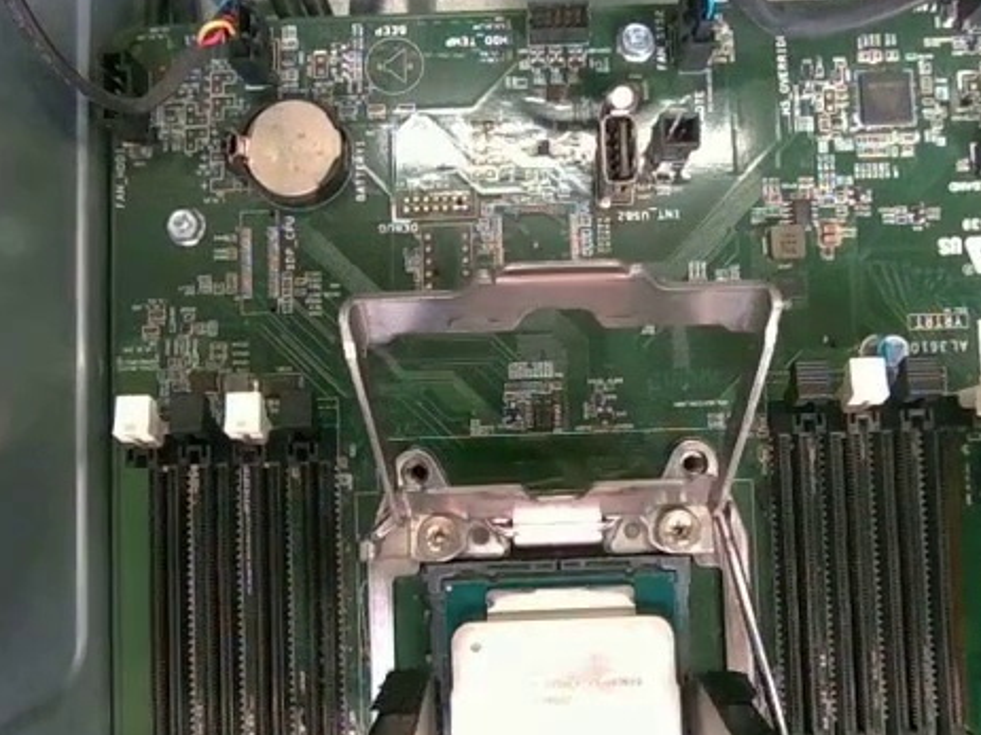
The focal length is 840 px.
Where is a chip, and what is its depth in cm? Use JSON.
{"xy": [886, 96], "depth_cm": 17.4}
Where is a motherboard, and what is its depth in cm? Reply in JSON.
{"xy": [960, 195], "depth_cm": 17.3}
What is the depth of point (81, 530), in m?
0.16
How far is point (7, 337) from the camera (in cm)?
14.3
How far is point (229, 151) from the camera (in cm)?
16.7
